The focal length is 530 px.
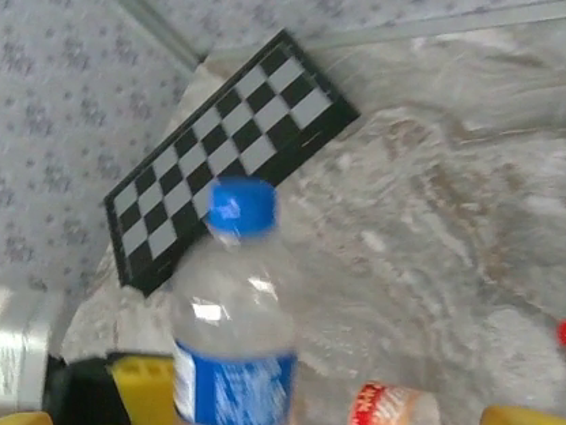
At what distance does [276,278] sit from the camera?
234mm

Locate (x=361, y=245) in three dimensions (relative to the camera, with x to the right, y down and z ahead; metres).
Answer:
(0.077, 0.033, 0.529)

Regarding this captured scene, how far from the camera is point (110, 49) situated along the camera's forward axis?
2.697 ft

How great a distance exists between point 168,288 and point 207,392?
44.3 cm

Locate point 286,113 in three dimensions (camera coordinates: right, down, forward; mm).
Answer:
(3, -114, 625)

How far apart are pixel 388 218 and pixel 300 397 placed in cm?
19.1

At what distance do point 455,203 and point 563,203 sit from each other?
9.0 centimetres

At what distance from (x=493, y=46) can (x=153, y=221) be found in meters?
0.439

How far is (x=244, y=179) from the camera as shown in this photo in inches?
24.27

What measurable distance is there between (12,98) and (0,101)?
17 mm

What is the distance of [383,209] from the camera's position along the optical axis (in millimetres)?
536

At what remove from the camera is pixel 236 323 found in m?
0.230

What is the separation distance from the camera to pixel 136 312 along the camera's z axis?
68.0cm

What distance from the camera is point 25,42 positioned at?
2.379 feet

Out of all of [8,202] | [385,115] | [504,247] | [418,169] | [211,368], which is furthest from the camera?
[8,202]

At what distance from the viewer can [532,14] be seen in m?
0.545

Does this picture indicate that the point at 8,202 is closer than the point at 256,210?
No

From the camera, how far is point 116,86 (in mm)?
836

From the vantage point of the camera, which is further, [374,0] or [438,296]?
[374,0]

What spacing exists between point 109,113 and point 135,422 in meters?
0.642

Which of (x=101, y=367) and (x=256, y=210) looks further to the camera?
(x=101, y=367)

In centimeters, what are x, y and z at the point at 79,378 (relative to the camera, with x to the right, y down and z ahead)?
(-10.8, 8.8, 27.3)

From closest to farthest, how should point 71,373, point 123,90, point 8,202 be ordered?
point 71,373
point 8,202
point 123,90
